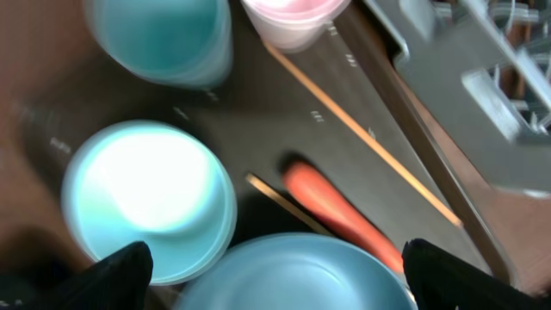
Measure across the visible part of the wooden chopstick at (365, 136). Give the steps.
True span ≈ 24.7 cm
Edge pixels: (264, 42), (461, 225)
Apparent span = sqrt((461 - 264)^2 + (225 - 42)^2) = 269 px
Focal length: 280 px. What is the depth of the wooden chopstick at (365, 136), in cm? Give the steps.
Distance = focal length * true span / apparent span = 280 * 24.7 / 269 = 25.7 cm
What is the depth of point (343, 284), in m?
0.259
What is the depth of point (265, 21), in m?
0.174
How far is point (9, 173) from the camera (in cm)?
25.2
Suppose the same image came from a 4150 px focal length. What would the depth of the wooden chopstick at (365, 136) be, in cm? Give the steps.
Distance = focal length * true span / apparent span = 4150 * 24.7 / 269 = 381.1 cm
